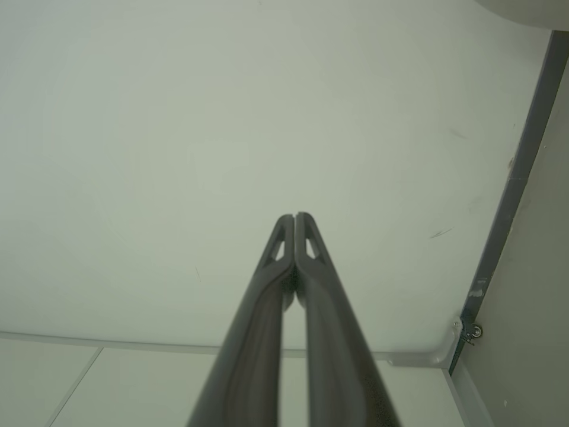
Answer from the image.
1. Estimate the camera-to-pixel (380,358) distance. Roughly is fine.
107 cm
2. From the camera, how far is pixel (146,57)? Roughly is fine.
65 cm
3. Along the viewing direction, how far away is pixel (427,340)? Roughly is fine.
104 cm
